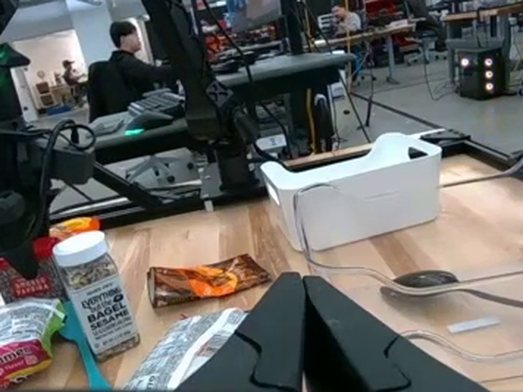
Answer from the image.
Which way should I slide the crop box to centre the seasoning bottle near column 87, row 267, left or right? Left.
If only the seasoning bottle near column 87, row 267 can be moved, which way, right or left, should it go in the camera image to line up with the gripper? Right.
